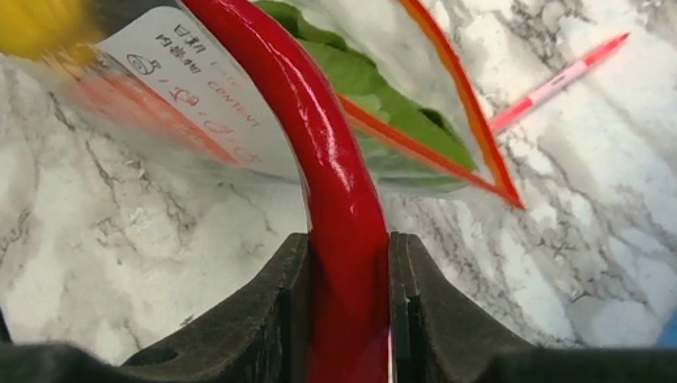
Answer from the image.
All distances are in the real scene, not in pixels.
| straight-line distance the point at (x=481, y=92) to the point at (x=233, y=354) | 329 mm |
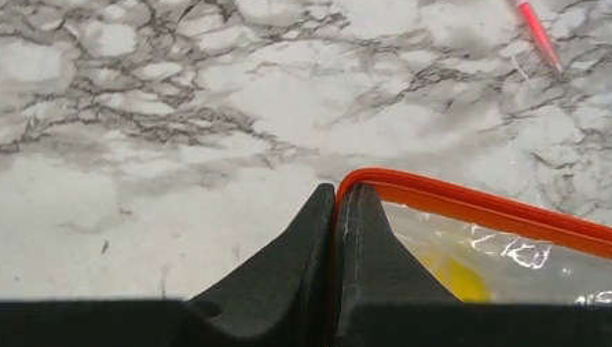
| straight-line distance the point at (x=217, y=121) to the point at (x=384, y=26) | 119 mm |
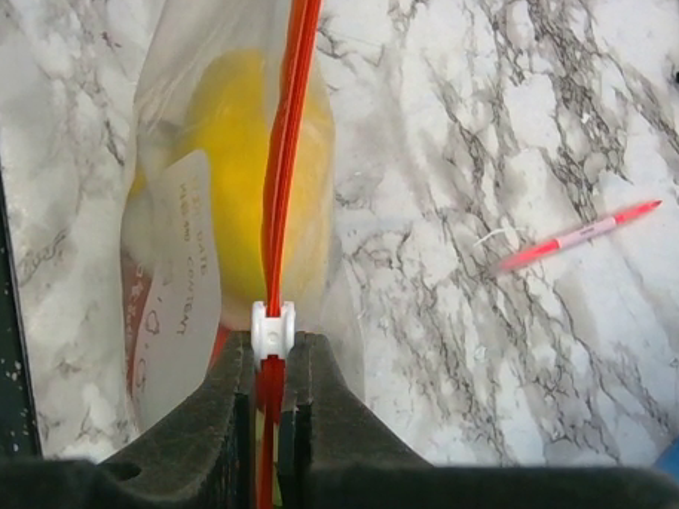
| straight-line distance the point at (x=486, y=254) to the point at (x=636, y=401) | 144 mm |
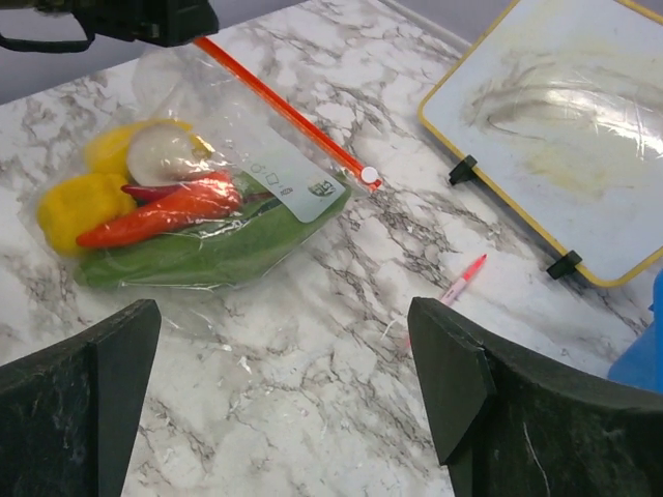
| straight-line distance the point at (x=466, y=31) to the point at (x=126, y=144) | 562 mm |
